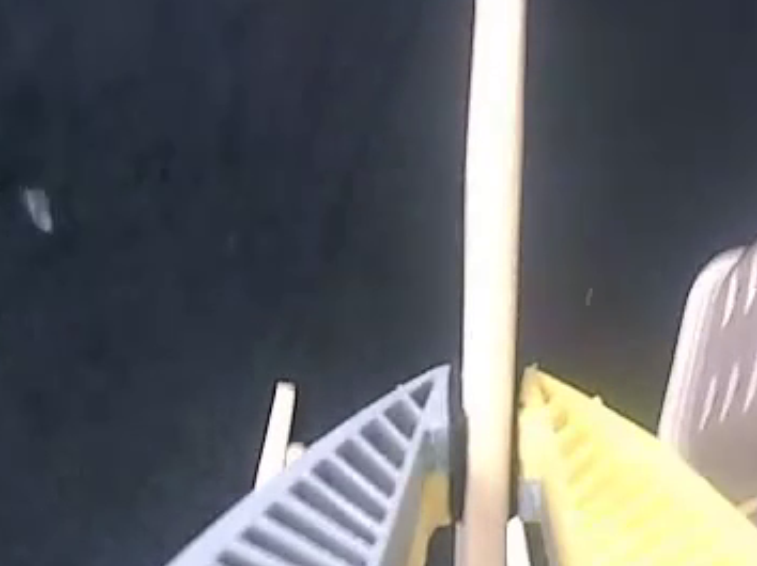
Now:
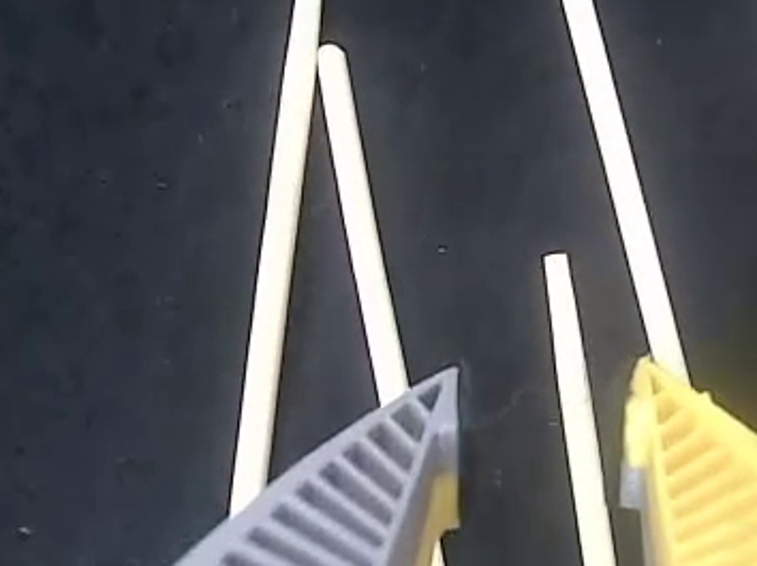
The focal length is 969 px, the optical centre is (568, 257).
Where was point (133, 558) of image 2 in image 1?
out of view
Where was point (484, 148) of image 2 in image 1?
hidden
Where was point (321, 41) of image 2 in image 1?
[292, 436]
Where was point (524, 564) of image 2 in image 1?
out of view
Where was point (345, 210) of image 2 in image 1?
out of view
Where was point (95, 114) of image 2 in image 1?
[104, 495]
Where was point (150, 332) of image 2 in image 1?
out of view
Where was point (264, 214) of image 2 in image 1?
out of view
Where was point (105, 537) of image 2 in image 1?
out of view
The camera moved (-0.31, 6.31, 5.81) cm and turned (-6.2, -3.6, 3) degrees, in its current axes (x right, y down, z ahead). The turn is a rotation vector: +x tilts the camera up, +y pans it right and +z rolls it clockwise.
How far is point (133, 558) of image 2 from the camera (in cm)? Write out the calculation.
In image 1: out of view, so can't triangulate
Estimated depth ≈ 17.0 cm
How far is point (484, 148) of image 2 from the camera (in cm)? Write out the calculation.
In image 1: hidden, so can't triangulate
Estimated depth ≈ 18.8 cm
